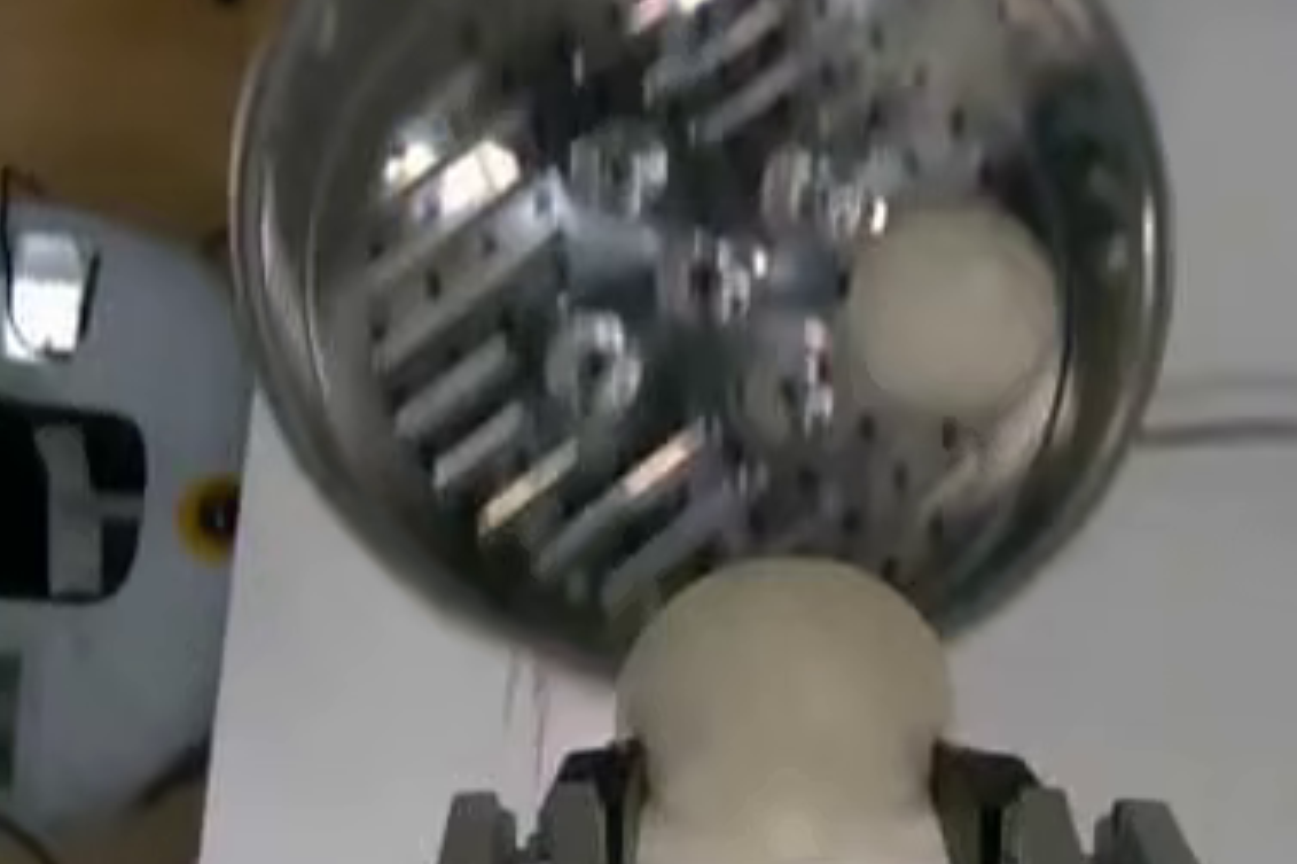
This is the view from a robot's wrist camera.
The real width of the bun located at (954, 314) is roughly 7.5 centimetres.
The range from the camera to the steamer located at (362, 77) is 40.6 centimetres.
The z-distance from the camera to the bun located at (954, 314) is 39.2 centimetres.
